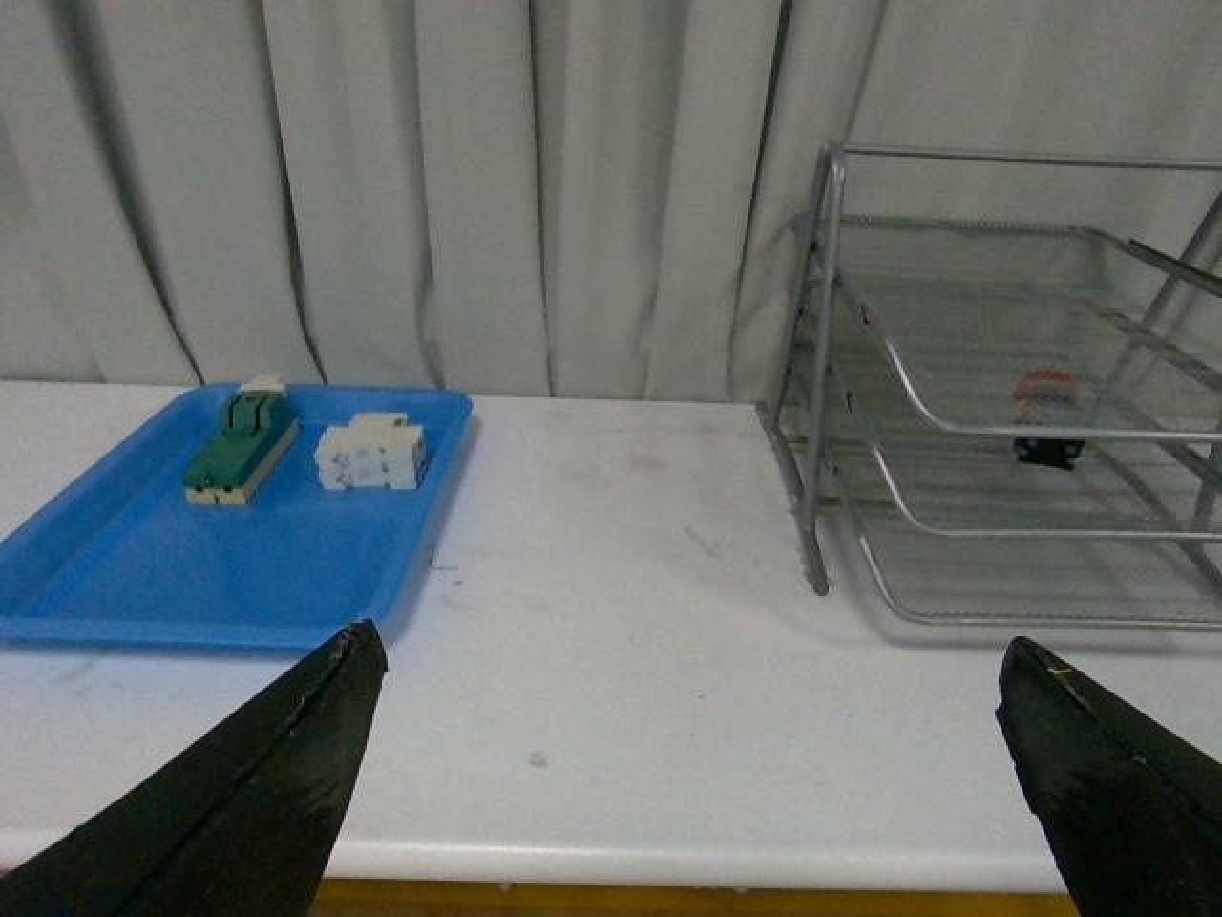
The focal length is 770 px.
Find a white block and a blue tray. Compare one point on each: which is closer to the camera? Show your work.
White block: pixel (373, 453), depth ≈ 59.4 cm
Blue tray: pixel (115, 572), depth ≈ 51.0 cm
Compare the depths: 51.0 < 59.4
Closer: blue tray
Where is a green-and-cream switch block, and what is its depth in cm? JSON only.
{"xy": [237, 442], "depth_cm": 61.5}
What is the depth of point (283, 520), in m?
0.56
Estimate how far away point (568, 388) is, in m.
0.74
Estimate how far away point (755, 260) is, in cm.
65.8
